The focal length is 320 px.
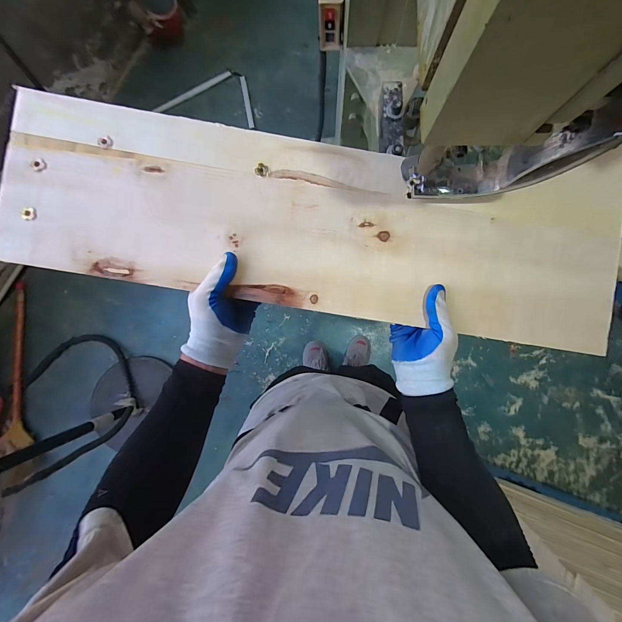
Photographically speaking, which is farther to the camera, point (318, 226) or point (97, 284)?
point (97, 284)

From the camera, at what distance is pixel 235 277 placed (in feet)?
1.355

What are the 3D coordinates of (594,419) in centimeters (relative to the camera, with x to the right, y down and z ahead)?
(123.2, 46.5, 133.1)

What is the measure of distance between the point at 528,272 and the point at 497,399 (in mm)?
1178

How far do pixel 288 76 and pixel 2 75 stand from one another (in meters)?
1.088

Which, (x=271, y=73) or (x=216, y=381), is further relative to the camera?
(x=271, y=73)

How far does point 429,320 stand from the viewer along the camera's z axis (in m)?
0.404

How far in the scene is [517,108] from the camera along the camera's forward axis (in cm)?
20.0

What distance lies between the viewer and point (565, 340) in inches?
16.17

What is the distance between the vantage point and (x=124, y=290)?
143.9 centimetres

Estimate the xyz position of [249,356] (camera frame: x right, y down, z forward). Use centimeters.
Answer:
(-26.5, 19.3, 143.2)

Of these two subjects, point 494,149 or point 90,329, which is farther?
point 90,329

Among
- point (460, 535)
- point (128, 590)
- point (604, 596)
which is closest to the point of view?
point (128, 590)

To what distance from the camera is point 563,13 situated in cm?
13.4

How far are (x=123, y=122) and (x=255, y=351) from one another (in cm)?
110.3

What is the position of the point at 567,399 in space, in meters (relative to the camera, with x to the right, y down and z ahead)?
(1.119, 0.380, 1.336)

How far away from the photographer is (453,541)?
25.8 cm

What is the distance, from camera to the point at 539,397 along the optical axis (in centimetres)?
135.5

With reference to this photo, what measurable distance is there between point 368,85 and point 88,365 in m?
1.604

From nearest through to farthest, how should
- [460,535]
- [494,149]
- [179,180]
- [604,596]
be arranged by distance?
[460,535], [494,149], [179,180], [604,596]

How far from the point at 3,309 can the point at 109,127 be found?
1.618m

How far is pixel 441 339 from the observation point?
1.271 feet

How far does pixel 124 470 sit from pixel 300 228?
1.135ft
